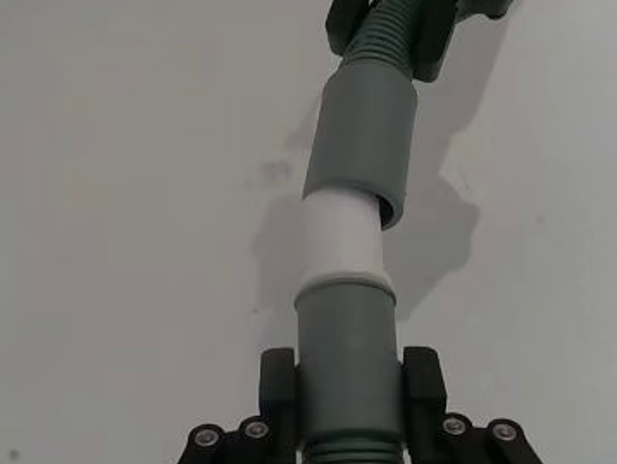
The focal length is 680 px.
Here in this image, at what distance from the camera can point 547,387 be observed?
0.909 ft

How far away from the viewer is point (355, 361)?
6.45 inches

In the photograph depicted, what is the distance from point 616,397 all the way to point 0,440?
28.1cm

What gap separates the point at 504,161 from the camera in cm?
33.1

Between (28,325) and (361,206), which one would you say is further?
(28,325)

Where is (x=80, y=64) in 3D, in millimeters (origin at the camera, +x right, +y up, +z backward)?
(-163, 118, -498)

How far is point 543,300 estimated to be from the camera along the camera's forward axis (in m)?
0.293

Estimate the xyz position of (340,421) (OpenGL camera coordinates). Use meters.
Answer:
(0.007, -0.044, -0.156)

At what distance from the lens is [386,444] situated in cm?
15.6

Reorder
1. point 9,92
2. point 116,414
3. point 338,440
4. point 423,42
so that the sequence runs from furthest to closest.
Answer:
point 9,92 → point 116,414 → point 423,42 → point 338,440

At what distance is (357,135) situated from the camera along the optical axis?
19.4cm

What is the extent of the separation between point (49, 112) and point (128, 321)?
0.194 m

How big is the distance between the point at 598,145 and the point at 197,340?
214 millimetres

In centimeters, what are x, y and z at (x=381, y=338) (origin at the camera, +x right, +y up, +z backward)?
(1.8, -2.7, -16.8)

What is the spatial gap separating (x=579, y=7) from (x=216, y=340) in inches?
10.36

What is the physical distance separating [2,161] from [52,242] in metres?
0.090

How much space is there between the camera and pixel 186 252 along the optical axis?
0.369 m

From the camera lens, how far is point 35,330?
35.9cm

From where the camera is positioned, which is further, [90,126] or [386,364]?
[90,126]

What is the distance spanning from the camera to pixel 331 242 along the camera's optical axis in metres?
0.180

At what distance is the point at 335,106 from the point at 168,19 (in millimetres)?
341

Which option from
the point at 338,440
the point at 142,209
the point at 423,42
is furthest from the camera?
the point at 142,209
